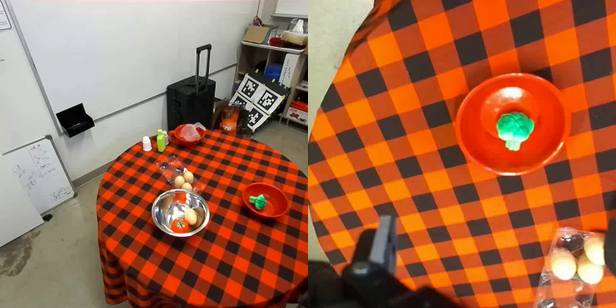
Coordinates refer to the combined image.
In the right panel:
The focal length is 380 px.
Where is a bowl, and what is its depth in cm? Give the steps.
Pixel: (549, 132)
Edges: (457, 137), (565, 112)
Span in the image = √((565 − 457)² + (137 − 112)²) = 111 px
Real span ≈ 16.0 cm
Distance from the camera = focal length × real span / span in the image = 380 × 16.0 / 111 = 54.8 cm
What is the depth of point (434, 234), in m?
0.780
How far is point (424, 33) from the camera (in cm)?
56.0
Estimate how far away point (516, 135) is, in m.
0.566
